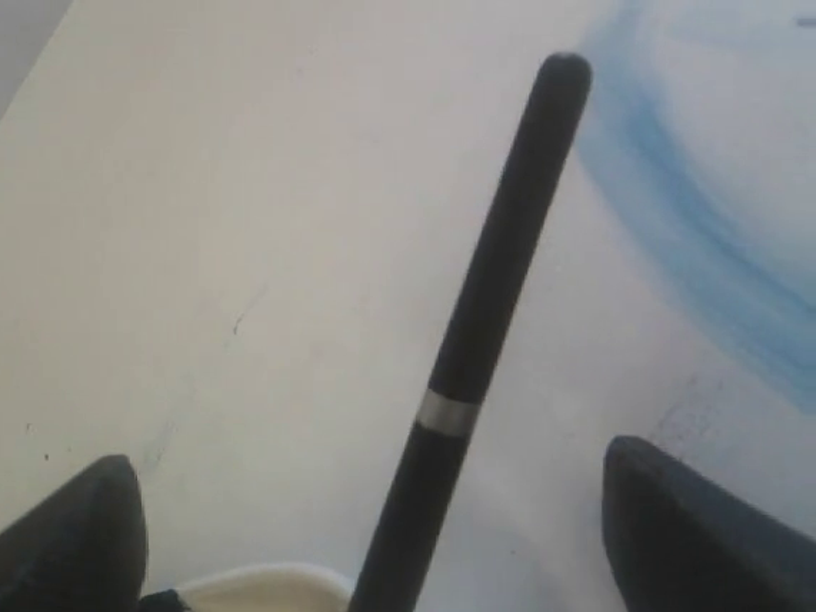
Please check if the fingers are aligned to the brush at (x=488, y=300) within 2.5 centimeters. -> no
